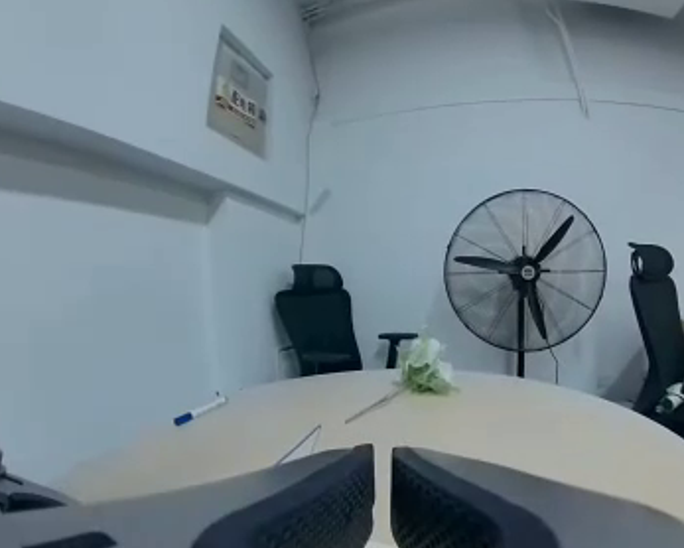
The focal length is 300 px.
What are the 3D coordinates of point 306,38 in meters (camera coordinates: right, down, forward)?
(-0.318, -1.787, 1.977)

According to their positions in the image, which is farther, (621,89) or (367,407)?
(621,89)

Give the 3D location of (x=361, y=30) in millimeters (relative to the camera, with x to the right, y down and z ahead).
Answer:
(90, -1842, 1925)

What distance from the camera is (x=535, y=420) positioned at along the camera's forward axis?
17.55 inches

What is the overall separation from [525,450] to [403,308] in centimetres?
144.0

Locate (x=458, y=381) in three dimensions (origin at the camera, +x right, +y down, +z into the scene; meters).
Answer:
(0.305, 0.286, 0.715)

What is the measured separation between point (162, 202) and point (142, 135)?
308mm

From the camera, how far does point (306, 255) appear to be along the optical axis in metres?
2.018

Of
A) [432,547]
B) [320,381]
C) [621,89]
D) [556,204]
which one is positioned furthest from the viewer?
[621,89]

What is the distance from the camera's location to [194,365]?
120.7 centimetres

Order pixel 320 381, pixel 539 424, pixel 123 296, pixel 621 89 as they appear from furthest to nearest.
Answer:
pixel 621 89
pixel 123 296
pixel 320 381
pixel 539 424

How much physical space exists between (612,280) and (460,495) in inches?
80.18

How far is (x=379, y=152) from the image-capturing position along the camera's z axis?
1878 mm

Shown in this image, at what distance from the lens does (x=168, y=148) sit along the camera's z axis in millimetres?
968

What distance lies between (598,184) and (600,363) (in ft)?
3.688

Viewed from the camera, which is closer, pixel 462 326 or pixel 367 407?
pixel 367 407

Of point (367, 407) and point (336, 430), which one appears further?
point (367, 407)

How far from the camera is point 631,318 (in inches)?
50.68

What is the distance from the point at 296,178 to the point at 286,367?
114.5 centimetres

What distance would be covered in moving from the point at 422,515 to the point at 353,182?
6.498 feet

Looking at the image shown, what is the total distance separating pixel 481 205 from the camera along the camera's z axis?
4.367ft

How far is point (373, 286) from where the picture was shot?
1.862m

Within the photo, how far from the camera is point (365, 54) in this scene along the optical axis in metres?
1.920
